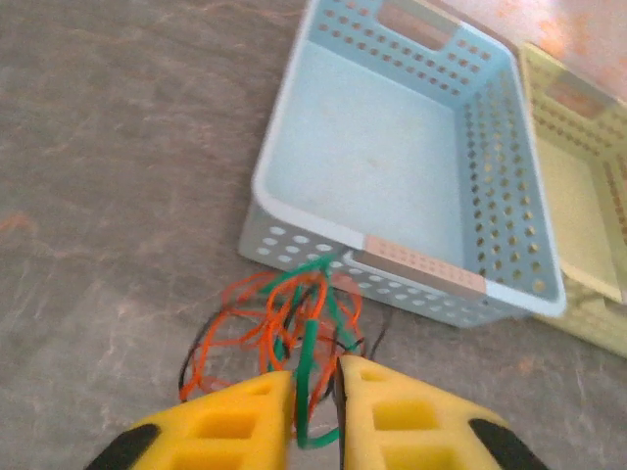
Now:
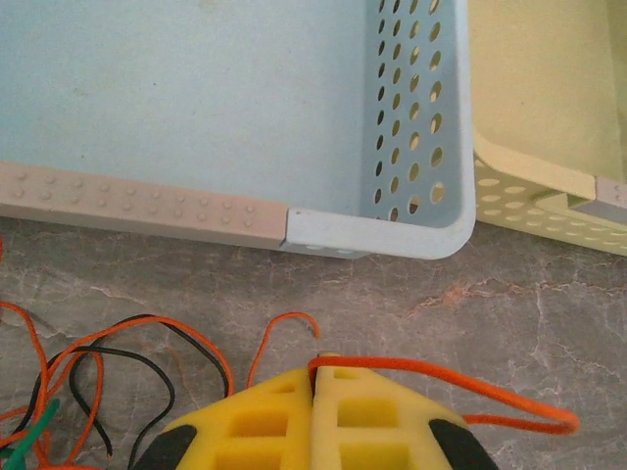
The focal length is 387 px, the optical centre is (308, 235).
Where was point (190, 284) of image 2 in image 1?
[371, 328]
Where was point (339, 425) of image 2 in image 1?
on the gripper
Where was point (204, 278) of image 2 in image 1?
[378, 326]
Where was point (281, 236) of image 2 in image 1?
[484, 291]
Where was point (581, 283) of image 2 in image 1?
[605, 374]
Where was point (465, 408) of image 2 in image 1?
[540, 449]
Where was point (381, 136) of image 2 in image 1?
[482, 253]
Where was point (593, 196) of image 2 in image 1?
[621, 301]
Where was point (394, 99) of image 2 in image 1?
[492, 233]
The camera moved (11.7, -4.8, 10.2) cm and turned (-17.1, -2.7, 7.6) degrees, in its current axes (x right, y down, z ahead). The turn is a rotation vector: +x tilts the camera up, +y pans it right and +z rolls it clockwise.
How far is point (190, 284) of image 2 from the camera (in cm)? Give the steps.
Match in image 1: (371, 328)
Lens distortion: small
Corrected for the turn = (371, 328) rotated by (17.1, 2.7, -7.6) degrees = (392, 201)
Shift in x = 392 - 190 = 202 px
Pixels from centre = 392 - 308 = 84 px
Depth = (focal length × move right - pixels from centre × move ahead) / shift = (387 × 11.7 - 84 × 10.2) / 202 = (4527.9 - 856.8) / 202 = 3671.1 / 202 = 18.2 cm
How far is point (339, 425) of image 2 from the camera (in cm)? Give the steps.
Match in image 1: it moves with the camera, so can't triangulate
Depth by eye ≈ 6.4 cm
